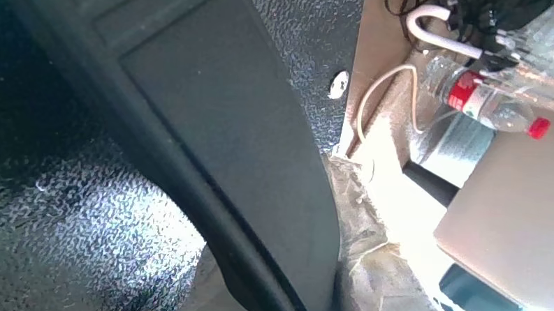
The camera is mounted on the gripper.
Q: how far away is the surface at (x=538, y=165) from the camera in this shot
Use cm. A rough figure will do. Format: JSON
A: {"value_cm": 77}
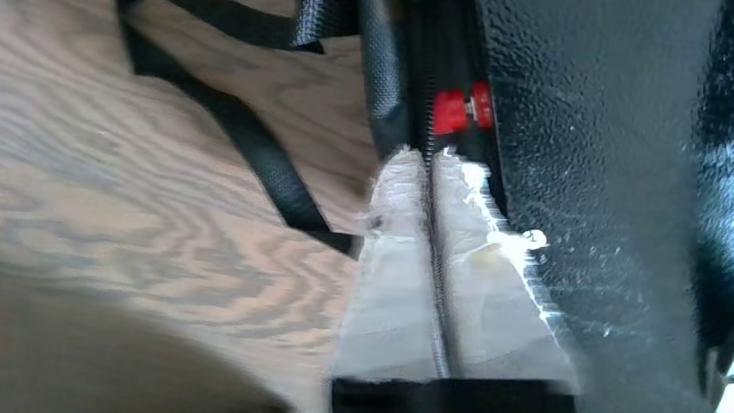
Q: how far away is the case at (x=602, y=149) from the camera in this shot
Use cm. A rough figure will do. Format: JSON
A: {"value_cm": 12}
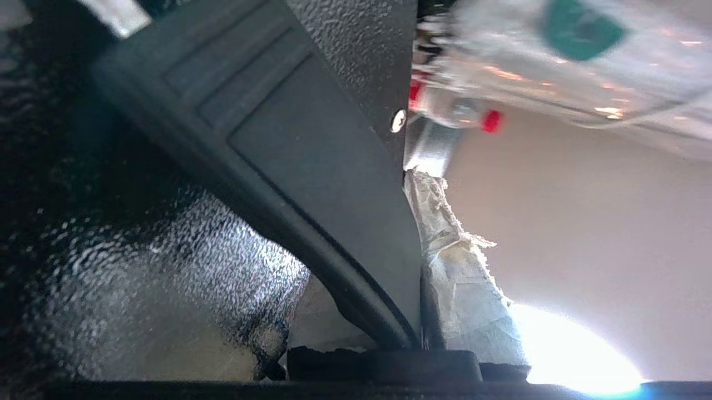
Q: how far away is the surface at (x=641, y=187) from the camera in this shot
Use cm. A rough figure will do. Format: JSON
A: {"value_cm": 48}
